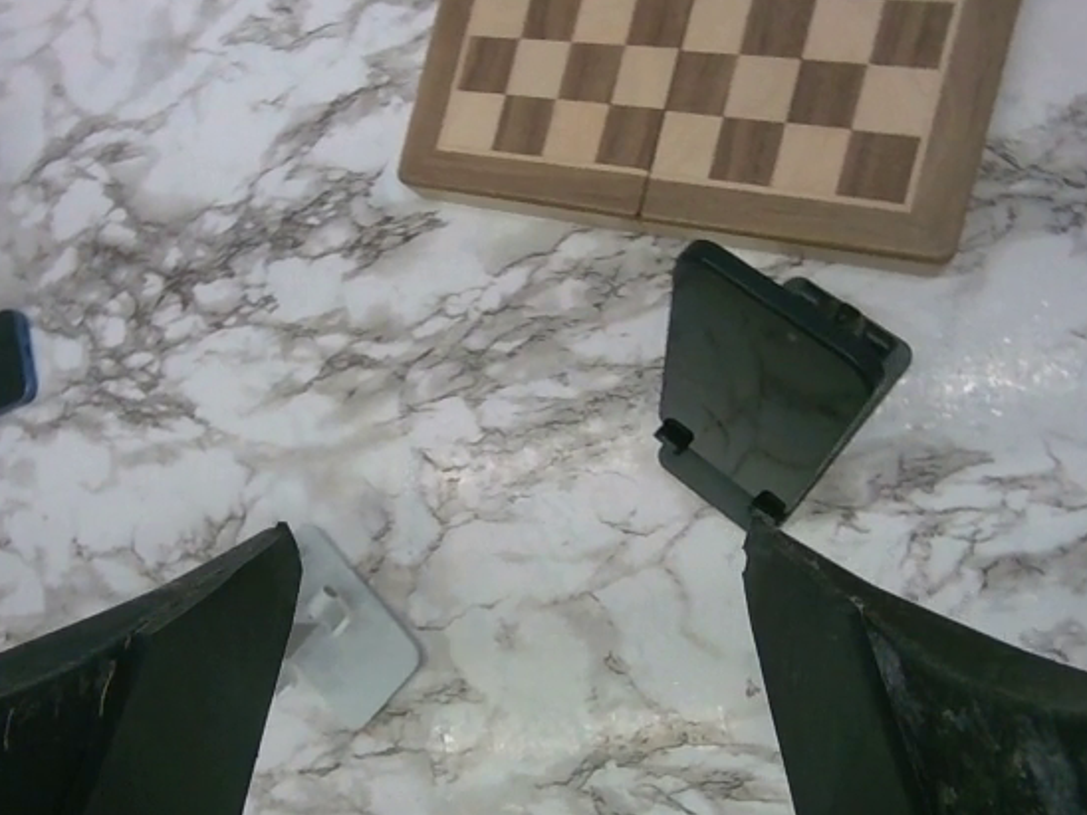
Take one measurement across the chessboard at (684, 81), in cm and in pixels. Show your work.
Actual span ≈ 28.3 cm
Endpoints: (429, 53), (989, 115)
Span in pixels = sqrt((989 - 429)^2 + (115 - 53)^2) = 563 px
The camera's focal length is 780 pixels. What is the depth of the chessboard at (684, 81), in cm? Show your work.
Distance = focal length * actual span / span in pixels = 780 * 28.3 / 563 = 39.2 cm
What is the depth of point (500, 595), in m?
0.423
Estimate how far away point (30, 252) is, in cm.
55.9
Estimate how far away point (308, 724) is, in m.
0.459
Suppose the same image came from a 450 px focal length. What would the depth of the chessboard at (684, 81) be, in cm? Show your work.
Distance = focal length * actual span / span in pixels = 450 * 28.3 / 563 = 22.6 cm
